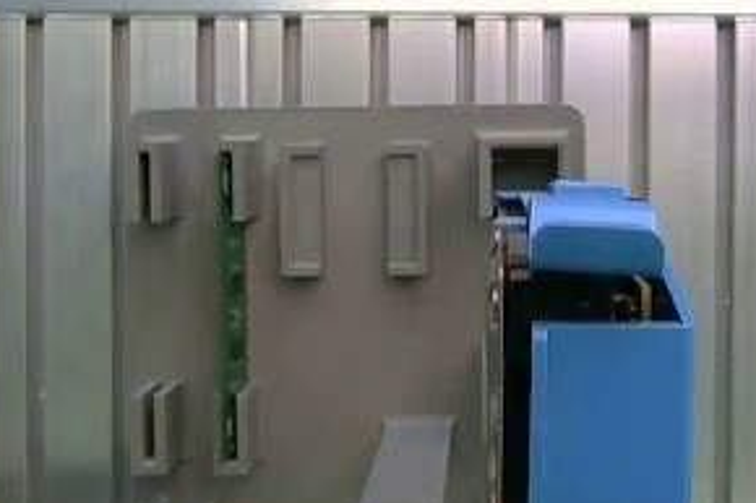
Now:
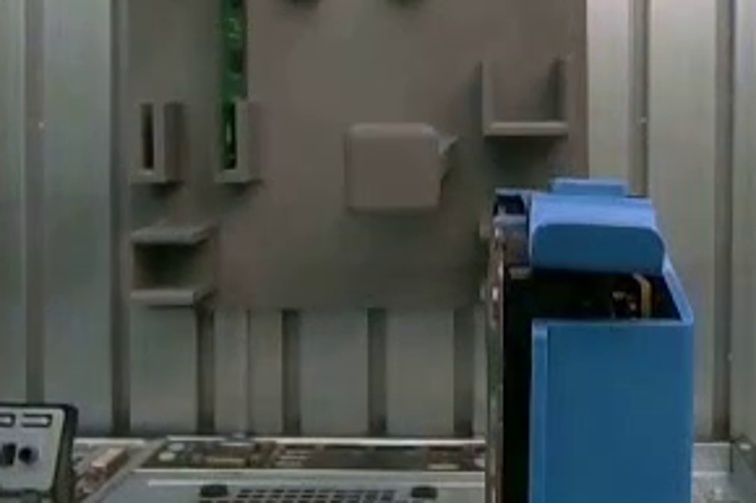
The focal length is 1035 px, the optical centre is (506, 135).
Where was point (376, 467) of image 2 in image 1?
out of view
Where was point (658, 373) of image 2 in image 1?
moved
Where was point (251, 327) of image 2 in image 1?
out of view
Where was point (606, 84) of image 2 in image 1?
hidden
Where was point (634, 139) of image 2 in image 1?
hidden
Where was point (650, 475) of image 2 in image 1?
moved
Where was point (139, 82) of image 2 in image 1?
[140, 360]
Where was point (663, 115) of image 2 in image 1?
hidden
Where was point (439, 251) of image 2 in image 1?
out of view
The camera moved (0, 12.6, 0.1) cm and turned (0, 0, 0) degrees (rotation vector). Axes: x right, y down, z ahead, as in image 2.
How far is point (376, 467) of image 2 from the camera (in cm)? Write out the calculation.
Same point in image 1: out of view, so can't triangulate
Estimated depth ≈ 42.8 cm
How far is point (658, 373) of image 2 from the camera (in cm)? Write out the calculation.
Same point in image 1: it moved, so can't triangulate
Estimated depth ≈ 12.2 cm
